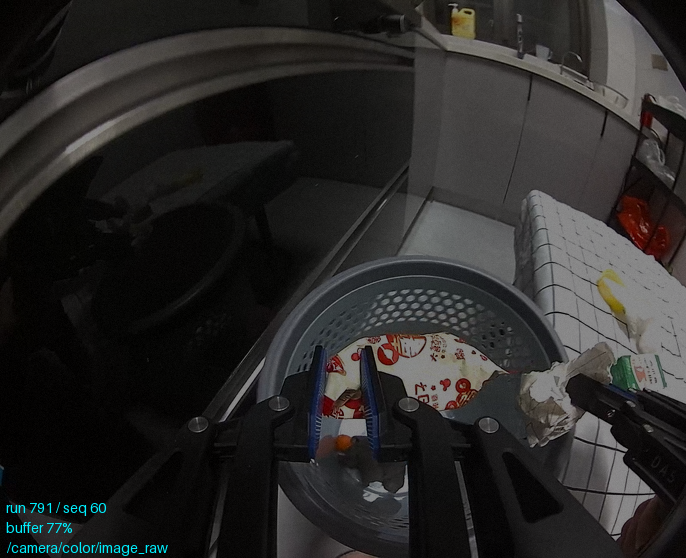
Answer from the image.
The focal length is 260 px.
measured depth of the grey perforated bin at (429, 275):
26 cm
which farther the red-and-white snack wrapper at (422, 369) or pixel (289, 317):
pixel (289, 317)
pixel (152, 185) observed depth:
12 cm
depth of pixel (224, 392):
24 cm
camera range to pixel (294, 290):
33 cm
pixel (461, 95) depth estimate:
77 cm
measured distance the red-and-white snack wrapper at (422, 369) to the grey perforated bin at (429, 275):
16 cm
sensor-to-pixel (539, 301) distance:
26 cm
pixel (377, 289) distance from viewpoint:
27 cm
